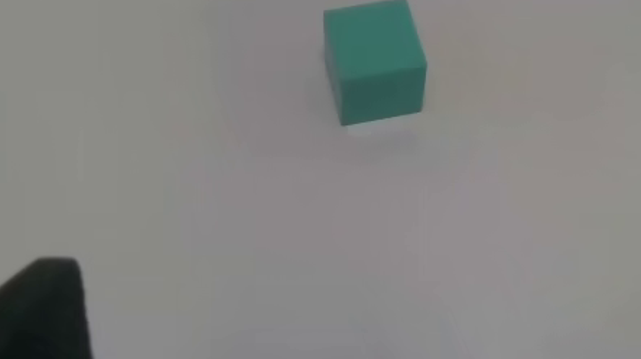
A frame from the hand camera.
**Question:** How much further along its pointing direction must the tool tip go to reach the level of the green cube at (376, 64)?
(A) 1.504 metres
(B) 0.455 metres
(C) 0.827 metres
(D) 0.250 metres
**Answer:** D

